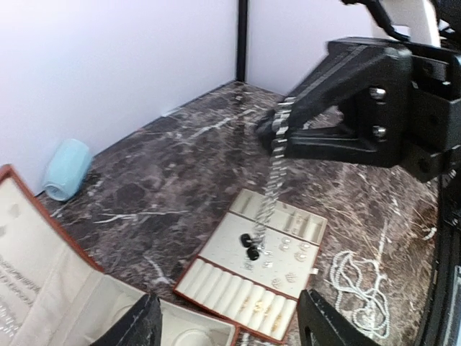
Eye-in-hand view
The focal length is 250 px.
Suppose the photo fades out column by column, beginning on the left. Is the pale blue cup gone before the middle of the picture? yes
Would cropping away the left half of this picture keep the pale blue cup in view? no
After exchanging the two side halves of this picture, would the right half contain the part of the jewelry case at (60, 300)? yes
